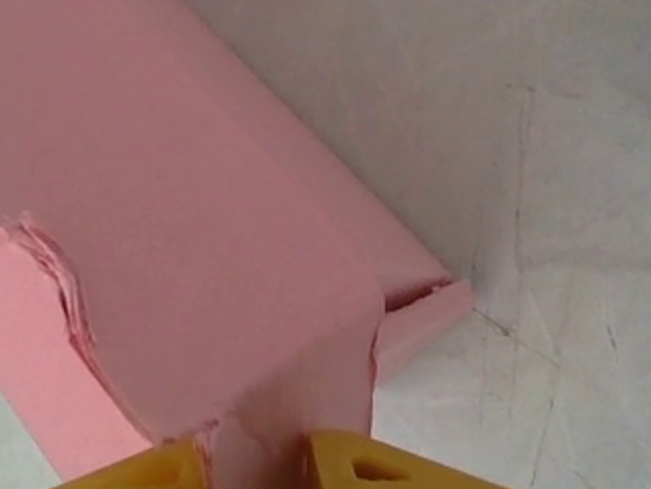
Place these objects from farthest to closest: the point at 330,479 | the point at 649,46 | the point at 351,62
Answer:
the point at 351,62
the point at 649,46
the point at 330,479

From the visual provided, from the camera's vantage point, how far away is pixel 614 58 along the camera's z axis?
0.19m

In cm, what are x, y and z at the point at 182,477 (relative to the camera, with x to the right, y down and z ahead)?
(-1.4, 2.2, 8.0)

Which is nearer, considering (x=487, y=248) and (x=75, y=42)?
(x=75, y=42)

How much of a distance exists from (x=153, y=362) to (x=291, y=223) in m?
0.03

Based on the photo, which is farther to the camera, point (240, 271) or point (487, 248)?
point (487, 248)

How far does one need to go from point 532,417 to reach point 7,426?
15.7cm

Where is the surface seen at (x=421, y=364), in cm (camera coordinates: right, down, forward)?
(2.3, 2.9, 20.8)

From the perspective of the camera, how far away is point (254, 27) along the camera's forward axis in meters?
0.21

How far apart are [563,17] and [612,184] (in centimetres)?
4.1

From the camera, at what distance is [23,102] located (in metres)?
0.09

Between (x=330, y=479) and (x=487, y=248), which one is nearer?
(x=330, y=479)

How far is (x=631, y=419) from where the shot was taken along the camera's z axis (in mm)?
194

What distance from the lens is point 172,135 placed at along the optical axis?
95mm

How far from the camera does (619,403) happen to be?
0.639 ft

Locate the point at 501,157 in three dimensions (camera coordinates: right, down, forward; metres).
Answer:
(0.042, -0.021, 0.198)

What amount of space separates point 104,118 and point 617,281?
0.14m

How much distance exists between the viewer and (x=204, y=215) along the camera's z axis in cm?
9.0

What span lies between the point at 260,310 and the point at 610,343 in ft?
0.43

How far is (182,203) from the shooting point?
0.292 feet

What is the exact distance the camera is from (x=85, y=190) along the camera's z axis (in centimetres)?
8.3

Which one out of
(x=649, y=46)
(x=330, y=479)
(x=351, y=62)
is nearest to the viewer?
(x=330, y=479)
